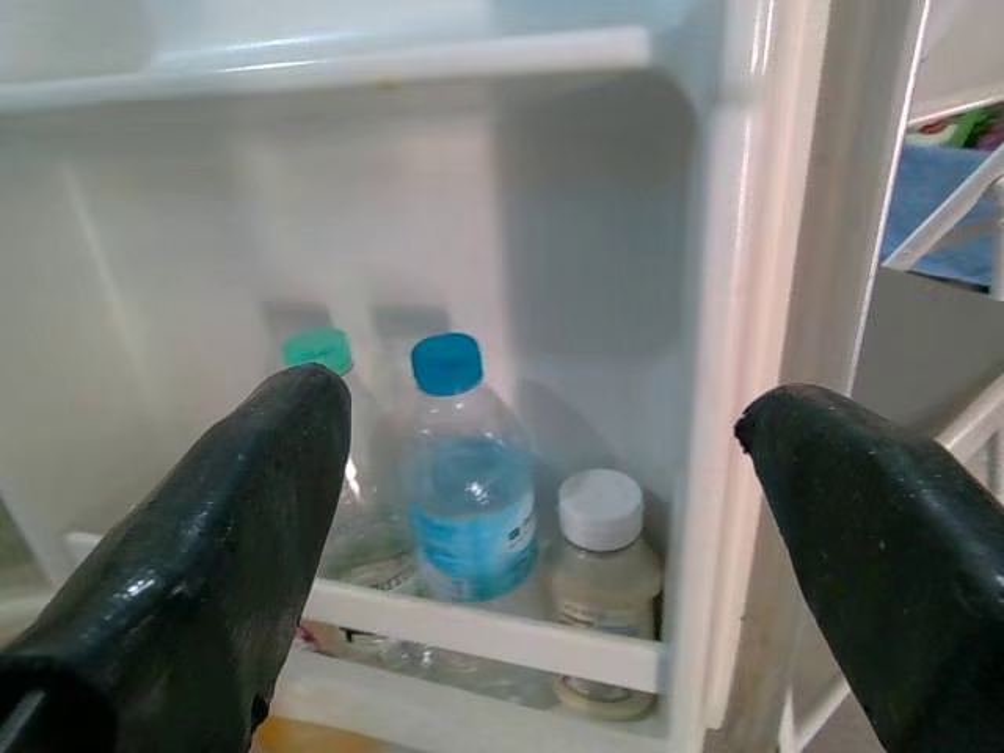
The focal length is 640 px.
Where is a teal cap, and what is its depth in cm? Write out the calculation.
Pixel: (322, 345)
Edge pixels: (284, 351), (350, 351)
Apparent size = 350 - 284 = 66 px
Actual size ≈ 2.9 cm
Depth = focal length × actual size / apparent size = 640 × 2.9 / 66 = 28.1 cm
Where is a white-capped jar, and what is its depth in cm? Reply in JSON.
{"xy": [607, 573], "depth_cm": 26.9}
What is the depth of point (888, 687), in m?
0.070
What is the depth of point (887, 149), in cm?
18.5
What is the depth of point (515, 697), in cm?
30.3
